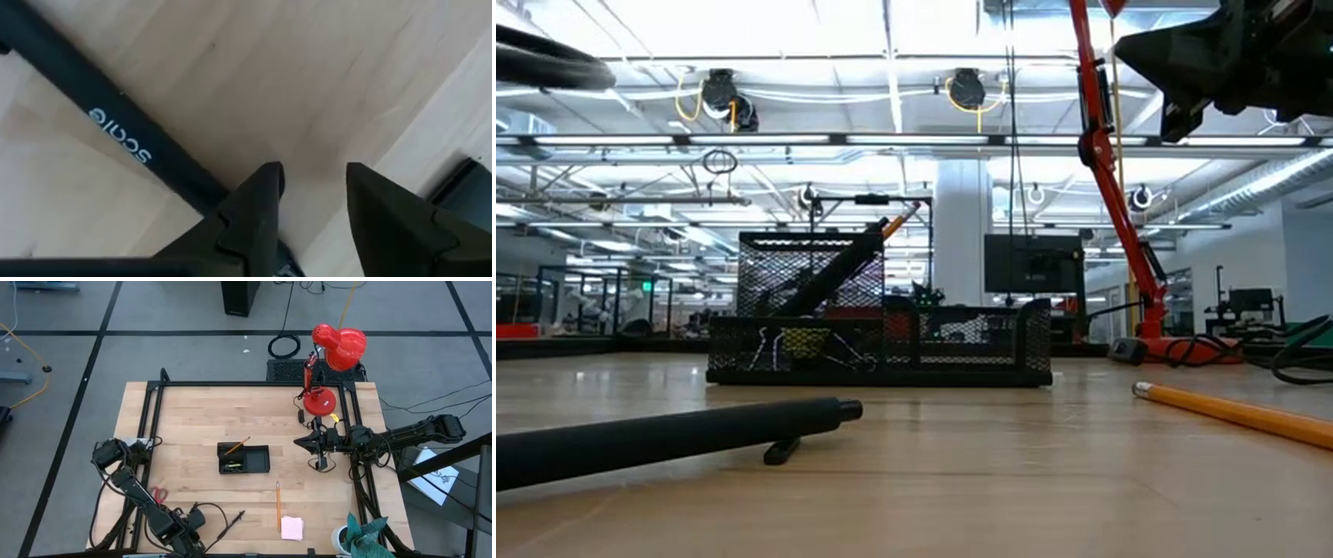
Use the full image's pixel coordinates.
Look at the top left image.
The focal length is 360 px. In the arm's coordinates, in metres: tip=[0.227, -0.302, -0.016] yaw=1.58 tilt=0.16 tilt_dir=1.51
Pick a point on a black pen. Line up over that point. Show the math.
Black pen: pixel (81, 103)
Where the gripper would land: (307, 175)
Error right in the picture ≈ -0.058 m
Error up in the picture ≈ 0.029 m
Picture right, in the arm's axes = (cos(yaw), sin(yaw)) = (cos(1.58), sin(1.58)) = (-0.009, 1.000)
Picture up, in the arm's axes = (-sin(yaw), cos(yaw)) = (-1.000, -0.009)
Move = error right × picture right + error up × picture up = -0.058 × (-0.009, 1.000) + 0.029 × (-1.000, -0.009) = (-0.028, -0.058) m
Goal = tip + move = (0.227, -0.302) + (-0.028, -0.058) = (0.199, -0.360) m
Length of the move = √((-0.028)² + (-0.058)²) = 0.064 m
Lined up before moving (within 0.02 m)? 0.064 ≥ 0.02, so no
